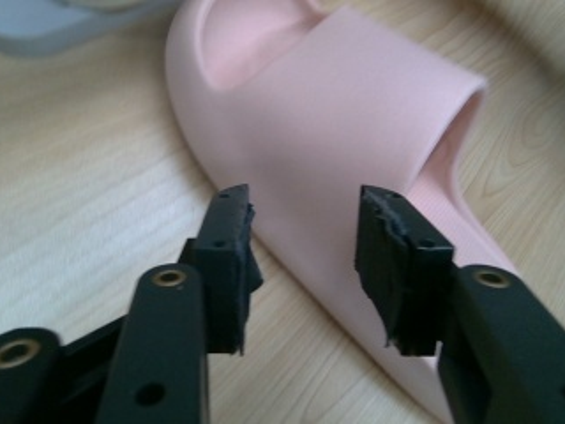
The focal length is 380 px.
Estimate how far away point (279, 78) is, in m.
0.151
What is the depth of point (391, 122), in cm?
13.3
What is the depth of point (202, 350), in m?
0.057
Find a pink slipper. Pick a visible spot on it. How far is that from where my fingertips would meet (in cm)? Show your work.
Where the fingertips would meet: at (301, 234), depth ≈ 11.2 cm
Pink slipper: at (322, 110), depth ≈ 14.2 cm
Ahead = object depth - fingertip depth = 14.2 - 11.2 = 3.0 cm
Right of the fingertips ≈ 1.1 cm
Down from the fingertips ≈ -4.4 cm
Straight-line distance = √(ahead² + right² + down²) = √(3.0² + 1.1² + (-4.4)²) = 5.4 cm
